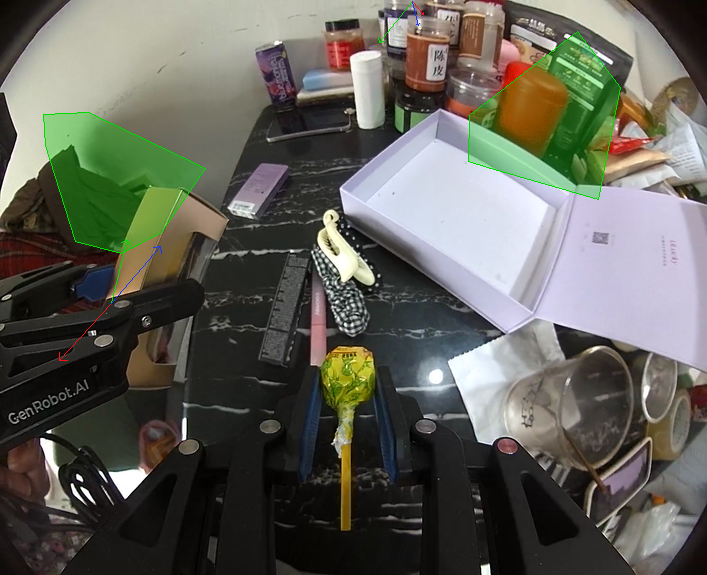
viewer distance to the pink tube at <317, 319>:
10.1 in.
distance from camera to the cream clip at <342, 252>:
9.6 in.
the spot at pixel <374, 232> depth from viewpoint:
11.2 in.
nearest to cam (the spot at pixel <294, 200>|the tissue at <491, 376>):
The tissue at <491, 376>.
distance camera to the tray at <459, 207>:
11.7 in.
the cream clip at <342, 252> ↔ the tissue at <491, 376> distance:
7.3 in.
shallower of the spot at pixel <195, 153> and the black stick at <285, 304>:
The black stick at <285, 304>.
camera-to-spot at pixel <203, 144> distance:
21.4 in.
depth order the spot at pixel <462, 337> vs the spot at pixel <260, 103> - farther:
The spot at pixel <260, 103>.
